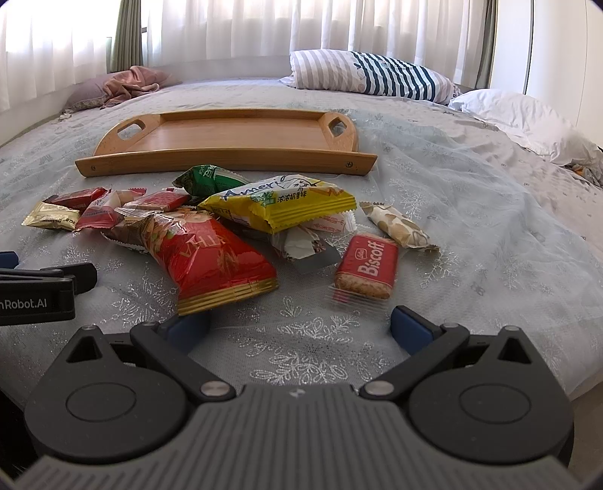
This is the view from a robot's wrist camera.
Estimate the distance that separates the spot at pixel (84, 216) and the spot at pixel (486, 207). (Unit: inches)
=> approximately 15.8 in
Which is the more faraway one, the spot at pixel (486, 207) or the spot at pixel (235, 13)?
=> the spot at pixel (235, 13)
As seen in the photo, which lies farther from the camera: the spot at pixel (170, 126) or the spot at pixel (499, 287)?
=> the spot at pixel (170, 126)
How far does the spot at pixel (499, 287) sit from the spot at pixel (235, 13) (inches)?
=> approximately 72.8 in
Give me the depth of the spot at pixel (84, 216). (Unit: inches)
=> approximately 7.2 in
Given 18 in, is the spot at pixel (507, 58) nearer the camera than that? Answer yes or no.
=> no
